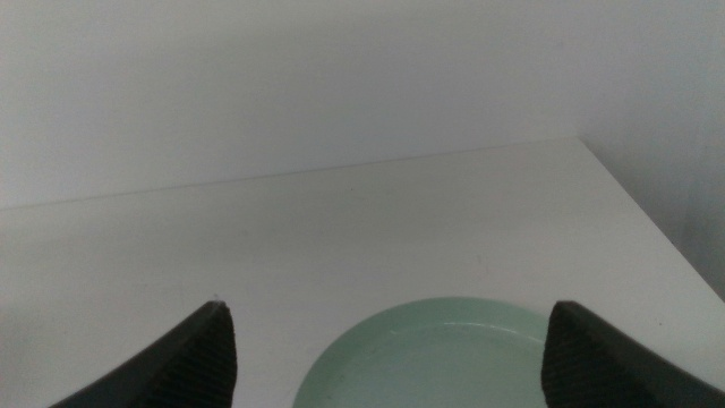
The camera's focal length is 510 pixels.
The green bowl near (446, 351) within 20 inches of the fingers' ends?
yes
